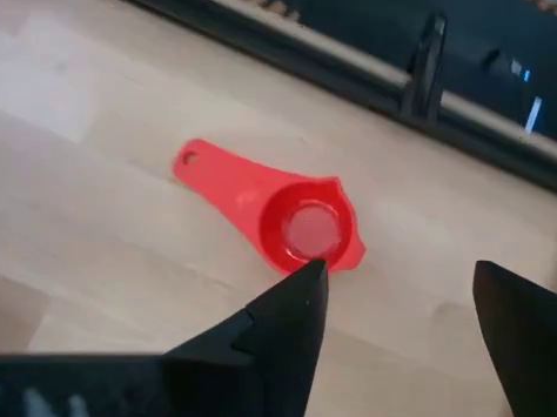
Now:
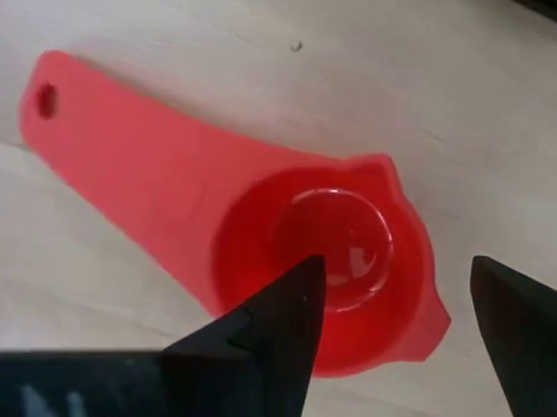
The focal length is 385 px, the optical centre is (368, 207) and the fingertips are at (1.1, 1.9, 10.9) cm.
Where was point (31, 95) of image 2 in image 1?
[180, 156]
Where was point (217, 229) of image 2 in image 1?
[264, 210]
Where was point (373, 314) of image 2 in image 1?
[329, 252]
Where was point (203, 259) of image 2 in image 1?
[255, 223]
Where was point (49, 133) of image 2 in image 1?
[190, 172]
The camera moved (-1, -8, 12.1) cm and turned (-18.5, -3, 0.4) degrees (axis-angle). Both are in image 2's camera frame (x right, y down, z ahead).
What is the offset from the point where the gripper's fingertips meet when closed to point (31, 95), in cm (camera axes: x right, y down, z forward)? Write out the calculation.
Match in image 1: (180, 156)
Lens distortion: small
With the camera's turn undone = (180, 156) rotated by (18.5, 3, -0.4) degrees = (186, 23)
Disparity in x = 186 - 31 = 155 px
Pixels from centre = 186 - 368 = -182 px
Depth = (focal length * move right - pixels from centre * move ahead) / disparity = (385 * (-1) - (-182) * 12.1) / 155 = (-385 - (-2202.2)) / 155 = 1817.2 / 155 = 11.7 cm
Right of the camera ≈ -10.4 cm
Down from the camera ≈ -3.5 cm
From the fingertips = (right, down, depth) - fingertips = (-10.4, -3.5, 11.7) - (1.1, 1.9, 10.9) = (-11.5, -5.4, 0.8) cm
Between the fingers? no
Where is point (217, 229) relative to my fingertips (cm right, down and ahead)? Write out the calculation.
Match in image 1: (264, 210)
Lens distortion: small
With the camera's turn undone = (264, 210) rotated by (18.5, 3, -0.4) degrees = (280, 83)
Disparity in y = 83 - 229 = -146 px
Pixels from centre = 83 - 207 = -124 px
Depth = (focal length * move down - pixels from centre * move ahead) / disparity = (385 * (-8) - (-124) * 12.1) / (-146) = (-3080 - (-1500.4)) / (-146) = -1579.6 / (-146) = 10.8 cm
Right of the camera = (x - centre x) * depth / focal length = (217 - 368) * 10.8 / 385 = -4.2 cm
Down from the camera = (y - centre y) * depth / focal length = (229 - 207) * 10.8 / 385 = 0.6 cm
From the fingertips = (right, down, depth) - fingertips = (-4.2, 0.6, 10.8) - (1.1, 1.9, 10.9) = (-5.3, -1.3, -0.1) cm
Between the fingers? no
